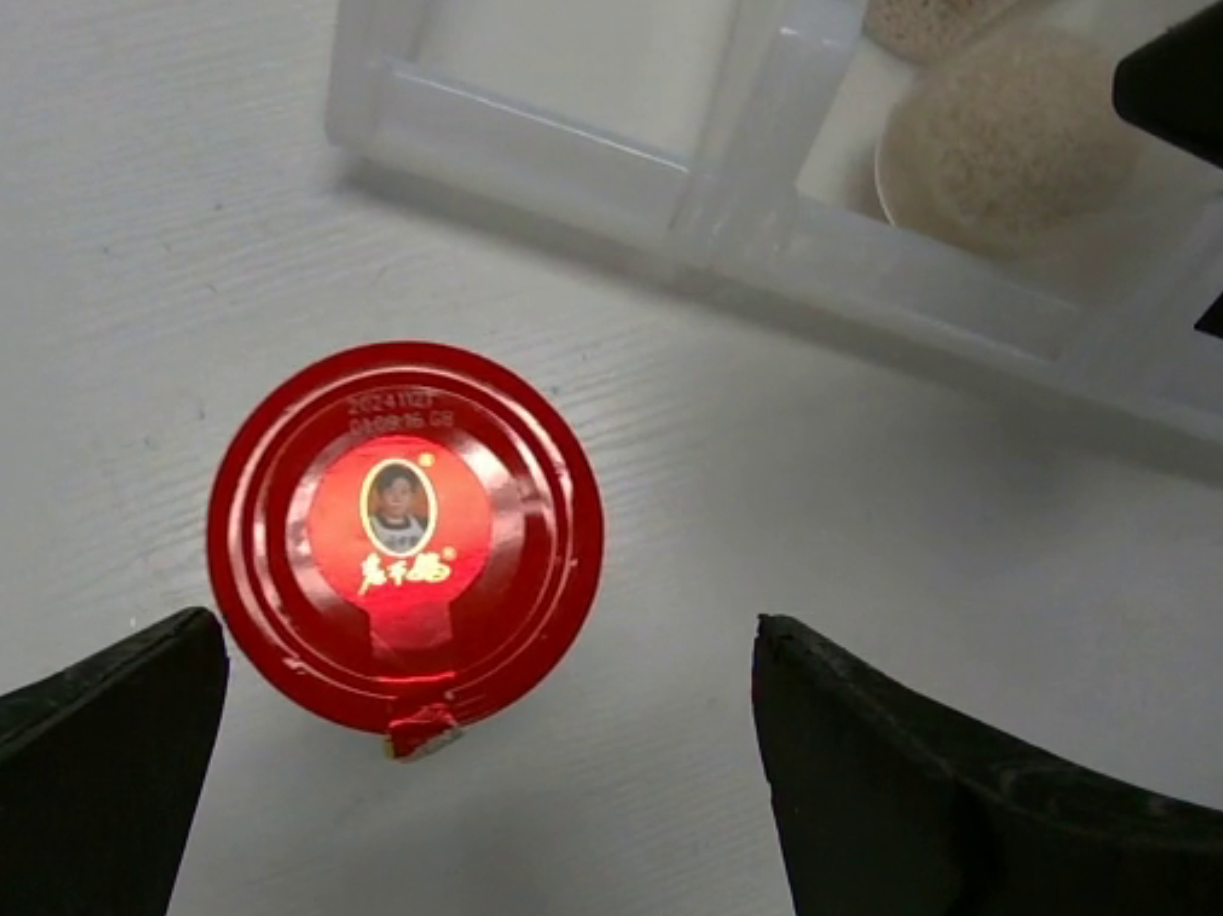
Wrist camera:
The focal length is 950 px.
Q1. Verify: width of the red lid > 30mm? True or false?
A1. True

